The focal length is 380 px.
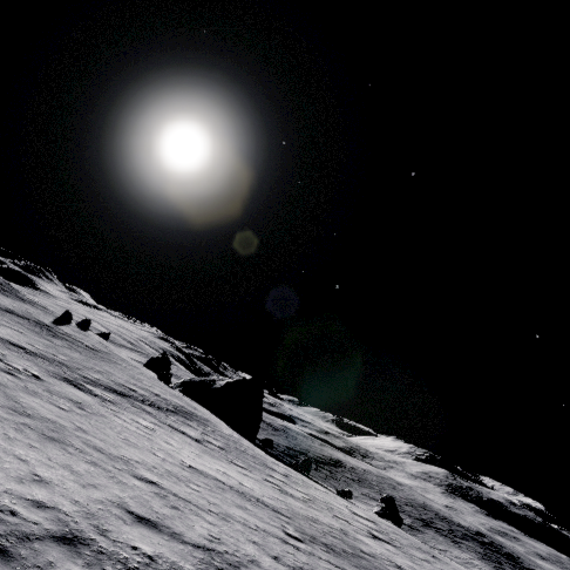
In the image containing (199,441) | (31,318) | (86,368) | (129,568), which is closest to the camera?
(129,568)

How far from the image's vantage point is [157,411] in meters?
23.5

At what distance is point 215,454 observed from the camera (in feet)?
65.7

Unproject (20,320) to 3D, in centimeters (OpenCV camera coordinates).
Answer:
(-2276, 309, 3087)

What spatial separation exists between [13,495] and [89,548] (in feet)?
6.45

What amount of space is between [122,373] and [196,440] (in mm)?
13039

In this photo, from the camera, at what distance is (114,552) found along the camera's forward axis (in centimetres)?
748

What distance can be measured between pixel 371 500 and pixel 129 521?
223ft

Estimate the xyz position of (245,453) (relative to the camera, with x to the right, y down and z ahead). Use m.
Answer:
(-2.65, 10.81, 24.50)

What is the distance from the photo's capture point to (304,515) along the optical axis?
56.7 ft

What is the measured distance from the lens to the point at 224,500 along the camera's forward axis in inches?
548

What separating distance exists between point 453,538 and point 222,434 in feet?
189

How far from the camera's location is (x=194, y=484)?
13816mm

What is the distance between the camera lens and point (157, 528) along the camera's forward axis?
9.34 metres

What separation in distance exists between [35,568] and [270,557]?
7084 millimetres

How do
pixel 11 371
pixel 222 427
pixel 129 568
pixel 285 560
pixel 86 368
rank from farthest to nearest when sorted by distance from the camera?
pixel 222 427, pixel 86 368, pixel 11 371, pixel 285 560, pixel 129 568

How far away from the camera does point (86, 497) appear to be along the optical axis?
8.94 metres

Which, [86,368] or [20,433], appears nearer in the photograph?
[20,433]

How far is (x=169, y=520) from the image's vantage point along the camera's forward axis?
1010cm

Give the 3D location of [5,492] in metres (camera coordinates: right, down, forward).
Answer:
(-5.73, 4.22, 7.47)

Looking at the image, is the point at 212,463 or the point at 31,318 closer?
the point at 212,463

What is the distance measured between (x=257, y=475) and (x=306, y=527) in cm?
490

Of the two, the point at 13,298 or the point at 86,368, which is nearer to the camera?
the point at 86,368
